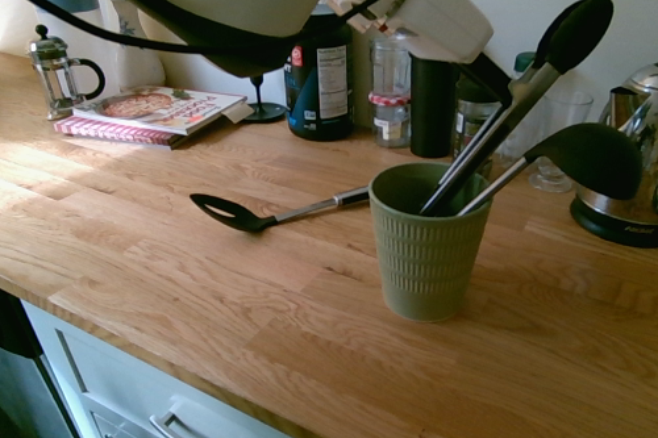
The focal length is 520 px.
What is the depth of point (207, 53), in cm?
38.1
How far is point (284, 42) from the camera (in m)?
0.401
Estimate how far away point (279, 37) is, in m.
0.392
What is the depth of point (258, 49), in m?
0.387
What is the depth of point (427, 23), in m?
0.410
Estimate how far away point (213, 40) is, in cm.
37.2
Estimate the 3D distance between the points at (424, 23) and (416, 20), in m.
0.007
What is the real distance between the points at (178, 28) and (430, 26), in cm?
19.1
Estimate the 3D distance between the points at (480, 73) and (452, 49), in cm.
10.1
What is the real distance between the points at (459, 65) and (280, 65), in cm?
18.2
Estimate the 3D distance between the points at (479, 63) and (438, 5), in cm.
11.1
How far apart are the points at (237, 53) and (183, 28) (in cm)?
4.0
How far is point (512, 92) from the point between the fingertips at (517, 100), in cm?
1.7
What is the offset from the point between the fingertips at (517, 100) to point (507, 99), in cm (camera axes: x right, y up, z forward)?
-1.4, -0.1, -1.1
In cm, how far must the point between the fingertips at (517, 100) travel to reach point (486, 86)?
4.6
